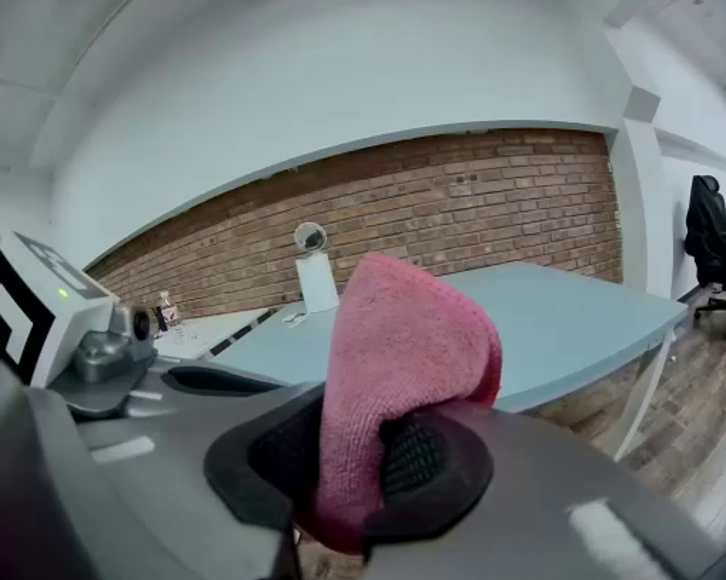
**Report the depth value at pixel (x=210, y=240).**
about 106.4 cm

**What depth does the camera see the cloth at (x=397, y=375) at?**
about 7.9 cm

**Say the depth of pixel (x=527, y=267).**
about 80.5 cm

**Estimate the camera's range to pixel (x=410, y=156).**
about 89.3 cm

